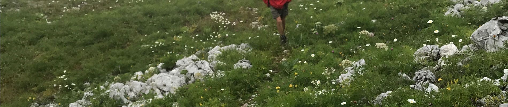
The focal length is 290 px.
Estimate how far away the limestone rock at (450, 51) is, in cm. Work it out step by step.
Edge pixels: (439, 54), (457, 47)
True size ≈ 37.9 cm
Size in pixels = √((457 - 439)² + (54 - 47)²) = 19 px
Distance = focal length × true size / size in pixels = 290 × 37.9 / 19 = 578.5 cm
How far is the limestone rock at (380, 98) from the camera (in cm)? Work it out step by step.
Edge pixels: (374, 104), (389, 90)
True size ≈ 34.6 cm
Size in pixels = √((389 - 374)² + (104 - 90)²) = 21 px
Distance = focal length × true size / size in pixels = 290 × 34.6 / 21 = 477.8 cm
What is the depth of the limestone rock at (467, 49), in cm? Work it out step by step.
Edge pixels: (459, 51), (477, 47)
True size ≈ 36.6 cm
Size in pixels = √((477 - 459)² + (51 - 47)²) = 18 px
Distance = focal length × true size / size in pixels = 290 × 36.6 / 18 = 589.7 cm
